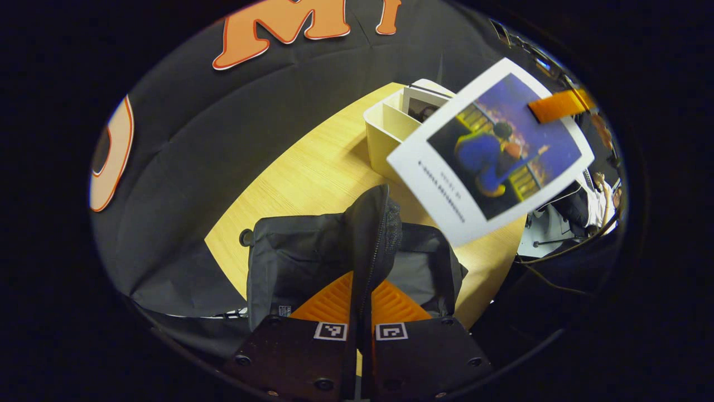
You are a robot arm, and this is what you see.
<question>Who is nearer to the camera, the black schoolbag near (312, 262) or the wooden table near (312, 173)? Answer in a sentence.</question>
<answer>Measured from the camera, the closer of the black schoolbag near (312, 262) and the wooden table near (312, 173) is the black schoolbag.</answer>
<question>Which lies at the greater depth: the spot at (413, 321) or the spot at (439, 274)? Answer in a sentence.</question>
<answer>As for the spot at (413, 321) and the spot at (439, 274), the farther away is the spot at (439, 274).</answer>
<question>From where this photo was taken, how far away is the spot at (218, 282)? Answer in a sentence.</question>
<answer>The range from the camera to the spot at (218, 282) is 50.3 cm.</answer>
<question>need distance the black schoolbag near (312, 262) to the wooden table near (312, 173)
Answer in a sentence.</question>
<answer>The vector from the black schoolbag near (312, 262) to the wooden table near (312, 173) has a length of 30.8 cm.</answer>
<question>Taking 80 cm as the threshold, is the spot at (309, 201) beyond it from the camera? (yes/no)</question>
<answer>no</answer>
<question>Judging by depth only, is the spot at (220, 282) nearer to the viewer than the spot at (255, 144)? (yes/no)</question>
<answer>no</answer>
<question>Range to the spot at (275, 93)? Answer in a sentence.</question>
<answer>The picture puts the spot at (275, 93) at a depth of 33.9 cm.</answer>
